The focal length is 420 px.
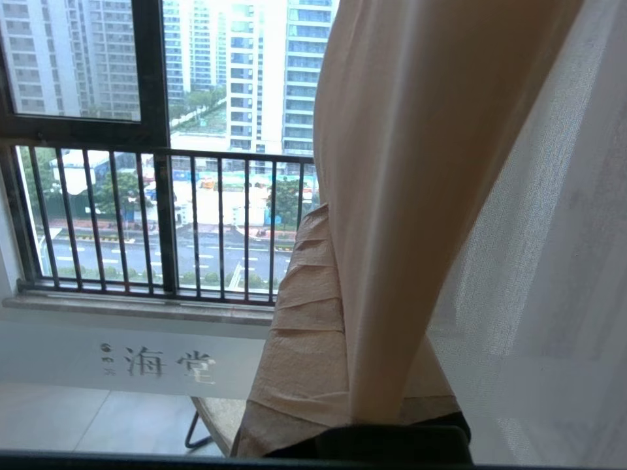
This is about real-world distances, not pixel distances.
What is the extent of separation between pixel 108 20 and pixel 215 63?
0.453 meters

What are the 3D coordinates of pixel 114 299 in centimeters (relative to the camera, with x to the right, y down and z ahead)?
(-96.9, 31.9, 201.0)

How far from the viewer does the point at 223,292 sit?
6.732 feet

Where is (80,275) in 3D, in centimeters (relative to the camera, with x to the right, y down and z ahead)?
(-115.8, 20.4, 203.7)

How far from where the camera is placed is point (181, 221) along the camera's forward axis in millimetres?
1922

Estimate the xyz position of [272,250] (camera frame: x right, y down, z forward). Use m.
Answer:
(-0.192, 0.075, 1.972)

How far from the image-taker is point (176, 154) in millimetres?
1824

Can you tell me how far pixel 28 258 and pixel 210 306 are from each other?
0.927 meters

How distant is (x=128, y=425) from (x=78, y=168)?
113.3cm

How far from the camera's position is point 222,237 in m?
1.953

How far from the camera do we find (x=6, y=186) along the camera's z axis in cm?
187.7

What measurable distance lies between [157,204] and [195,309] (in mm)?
527

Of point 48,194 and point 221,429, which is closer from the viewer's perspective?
point 221,429

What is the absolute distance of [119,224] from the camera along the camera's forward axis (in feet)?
6.352

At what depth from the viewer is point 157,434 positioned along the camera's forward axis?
163.2 cm

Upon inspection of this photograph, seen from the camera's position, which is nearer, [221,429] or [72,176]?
[221,429]

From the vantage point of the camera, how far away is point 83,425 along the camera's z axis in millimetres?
1656

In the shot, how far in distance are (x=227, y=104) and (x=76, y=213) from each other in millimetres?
887

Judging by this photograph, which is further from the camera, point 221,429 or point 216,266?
point 216,266

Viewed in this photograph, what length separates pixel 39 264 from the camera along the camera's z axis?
6.607 feet

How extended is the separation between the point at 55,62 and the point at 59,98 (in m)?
0.148
